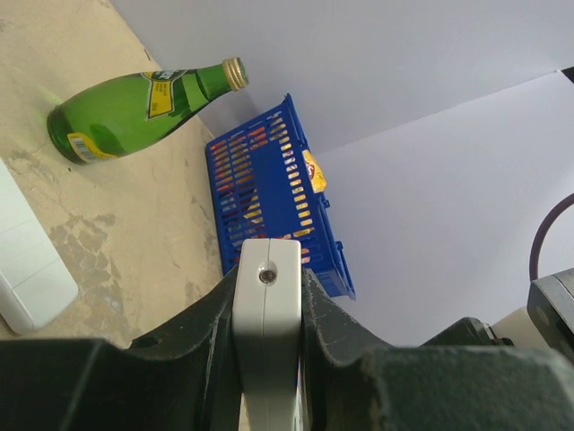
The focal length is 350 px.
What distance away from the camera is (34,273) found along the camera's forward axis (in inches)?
9.42

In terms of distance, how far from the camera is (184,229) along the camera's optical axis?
531 millimetres

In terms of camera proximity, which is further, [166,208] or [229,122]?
[229,122]

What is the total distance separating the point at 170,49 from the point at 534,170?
2.760ft

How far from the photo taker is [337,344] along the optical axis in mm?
73

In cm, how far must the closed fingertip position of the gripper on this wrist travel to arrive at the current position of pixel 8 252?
19.4

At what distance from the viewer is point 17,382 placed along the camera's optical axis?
0.030 metres

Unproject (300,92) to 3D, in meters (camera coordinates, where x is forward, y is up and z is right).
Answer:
(0.775, 0.280, 0.016)

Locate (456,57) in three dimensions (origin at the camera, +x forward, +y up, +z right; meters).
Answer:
(0.783, 0.363, 0.370)

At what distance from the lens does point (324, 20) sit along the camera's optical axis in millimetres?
626

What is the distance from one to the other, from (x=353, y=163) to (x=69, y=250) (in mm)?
780

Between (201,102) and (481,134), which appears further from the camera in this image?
(481,134)

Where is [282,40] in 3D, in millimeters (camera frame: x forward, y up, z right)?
(647, 330, -18)

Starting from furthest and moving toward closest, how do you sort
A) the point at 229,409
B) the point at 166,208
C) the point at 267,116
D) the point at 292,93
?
the point at 292,93 > the point at 267,116 > the point at 166,208 > the point at 229,409

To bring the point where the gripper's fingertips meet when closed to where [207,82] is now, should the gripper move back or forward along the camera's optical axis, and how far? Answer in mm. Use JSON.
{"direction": "forward", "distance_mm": 165}

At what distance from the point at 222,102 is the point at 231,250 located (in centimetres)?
33.3

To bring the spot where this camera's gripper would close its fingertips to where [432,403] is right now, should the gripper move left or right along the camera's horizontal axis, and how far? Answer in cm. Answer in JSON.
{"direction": "right", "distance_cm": 2.0}

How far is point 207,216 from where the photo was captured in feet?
2.100

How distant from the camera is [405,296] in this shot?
0.797m

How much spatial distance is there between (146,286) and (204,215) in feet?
0.820

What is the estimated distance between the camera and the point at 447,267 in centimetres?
79.6

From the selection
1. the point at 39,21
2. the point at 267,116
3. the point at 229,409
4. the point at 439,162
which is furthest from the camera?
the point at 439,162

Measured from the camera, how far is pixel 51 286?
0.250 meters

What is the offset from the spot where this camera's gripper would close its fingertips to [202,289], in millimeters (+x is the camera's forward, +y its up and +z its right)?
(379, -83, -129)

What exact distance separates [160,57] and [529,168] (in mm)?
848

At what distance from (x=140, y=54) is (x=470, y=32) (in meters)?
0.655

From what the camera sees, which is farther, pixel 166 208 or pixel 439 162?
pixel 439 162
